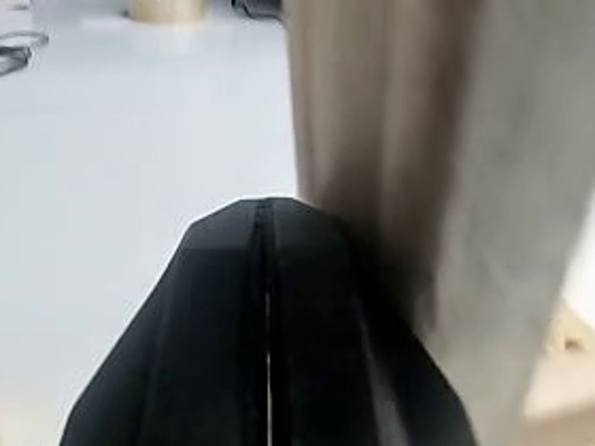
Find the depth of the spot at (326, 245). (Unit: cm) 8.1 cm
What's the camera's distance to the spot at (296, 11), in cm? 8.6 cm
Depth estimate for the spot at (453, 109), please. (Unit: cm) 6.3 cm
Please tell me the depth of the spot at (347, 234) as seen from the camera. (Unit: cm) 8.6 cm
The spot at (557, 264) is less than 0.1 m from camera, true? Yes
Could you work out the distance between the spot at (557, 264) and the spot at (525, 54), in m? 0.030 m
